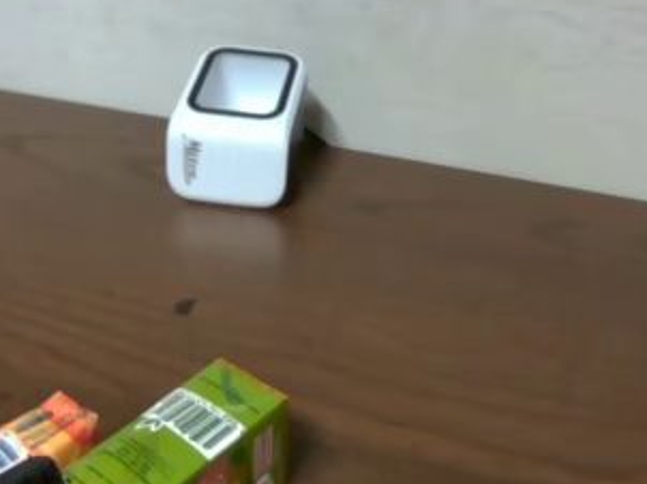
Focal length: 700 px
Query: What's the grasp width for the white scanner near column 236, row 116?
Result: 9.0 centimetres
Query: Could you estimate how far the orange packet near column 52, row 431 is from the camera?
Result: 24.1 centimetres
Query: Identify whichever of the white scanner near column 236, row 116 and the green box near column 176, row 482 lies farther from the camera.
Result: the white scanner
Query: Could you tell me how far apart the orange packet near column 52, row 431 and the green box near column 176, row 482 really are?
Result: 5.5 centimetres
